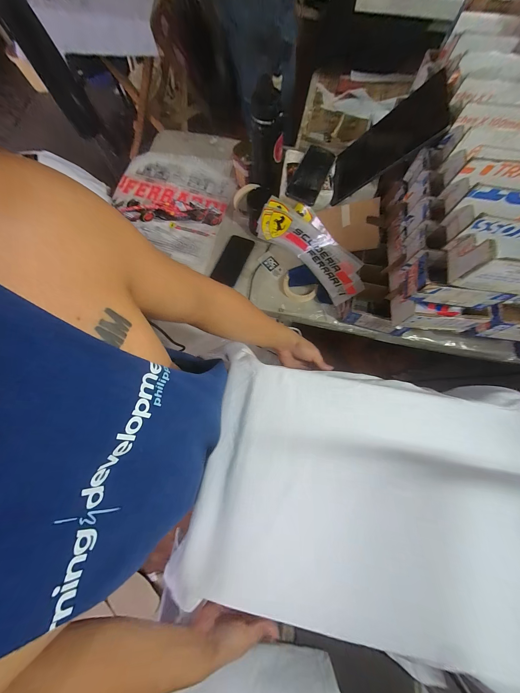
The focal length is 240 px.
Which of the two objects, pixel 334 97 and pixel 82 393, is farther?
pixel 334 97

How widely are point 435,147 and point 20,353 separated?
737 millimetres

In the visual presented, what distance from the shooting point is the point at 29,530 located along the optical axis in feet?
0.462

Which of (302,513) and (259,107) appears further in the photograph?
(259,107)

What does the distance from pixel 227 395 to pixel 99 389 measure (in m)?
0.333

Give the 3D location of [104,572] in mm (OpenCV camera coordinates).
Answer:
(-133, 194, 196)

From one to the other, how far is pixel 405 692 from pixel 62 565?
0.640m

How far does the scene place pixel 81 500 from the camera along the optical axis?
0.175 metres

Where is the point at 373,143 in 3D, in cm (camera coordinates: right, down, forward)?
(30.4, -54.4, 66.4)

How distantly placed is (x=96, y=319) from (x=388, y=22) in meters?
1.565

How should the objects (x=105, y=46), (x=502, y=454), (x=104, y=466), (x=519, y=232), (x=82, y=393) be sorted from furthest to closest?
1. (x=105, y=46)
2. (x=502, y=454)
3. (x=519, y=232)
4. (x=104, y=466)
5. (x=82, y=393)

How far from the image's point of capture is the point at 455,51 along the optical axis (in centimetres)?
50.1

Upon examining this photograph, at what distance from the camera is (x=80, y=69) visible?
164.5 centimetres

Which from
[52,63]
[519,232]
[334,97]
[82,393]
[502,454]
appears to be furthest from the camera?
[334,97]

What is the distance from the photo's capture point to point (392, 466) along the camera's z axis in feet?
1.399

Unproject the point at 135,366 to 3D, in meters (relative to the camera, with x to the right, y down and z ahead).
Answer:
(-0.106, 0.018, 0.199)

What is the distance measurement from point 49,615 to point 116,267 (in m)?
0.249

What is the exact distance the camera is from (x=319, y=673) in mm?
383

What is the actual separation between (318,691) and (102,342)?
2.049 ft

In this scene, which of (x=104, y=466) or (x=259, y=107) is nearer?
(x=104, y=466)

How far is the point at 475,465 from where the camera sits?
1.383ft

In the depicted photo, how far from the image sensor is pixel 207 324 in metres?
0.410

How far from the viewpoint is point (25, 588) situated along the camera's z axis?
0.140m
